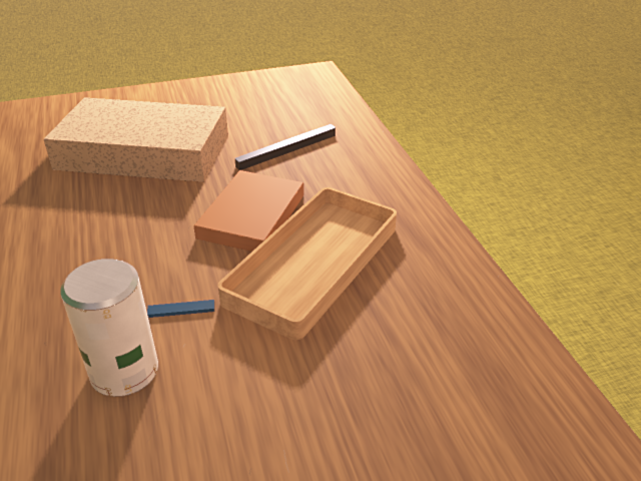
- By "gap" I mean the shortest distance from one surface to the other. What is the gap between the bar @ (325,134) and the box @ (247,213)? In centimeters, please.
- around 3.3 cm
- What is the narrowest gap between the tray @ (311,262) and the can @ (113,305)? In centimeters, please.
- around 9.3 cm
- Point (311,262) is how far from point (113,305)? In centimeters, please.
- around 27.7 cm
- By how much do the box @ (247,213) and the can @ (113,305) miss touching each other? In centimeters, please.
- around 18.1 cm
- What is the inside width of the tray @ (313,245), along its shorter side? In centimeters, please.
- around 10.1 cm
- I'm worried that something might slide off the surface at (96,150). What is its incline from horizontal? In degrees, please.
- around 90°
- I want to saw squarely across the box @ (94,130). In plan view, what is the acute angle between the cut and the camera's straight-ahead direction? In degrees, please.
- around 8°
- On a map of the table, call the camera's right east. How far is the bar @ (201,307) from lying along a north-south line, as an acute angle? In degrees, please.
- around 82°
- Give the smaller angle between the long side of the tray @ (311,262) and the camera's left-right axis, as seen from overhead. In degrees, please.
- around 59°
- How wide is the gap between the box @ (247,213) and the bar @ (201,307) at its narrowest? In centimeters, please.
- around 9.5 cm
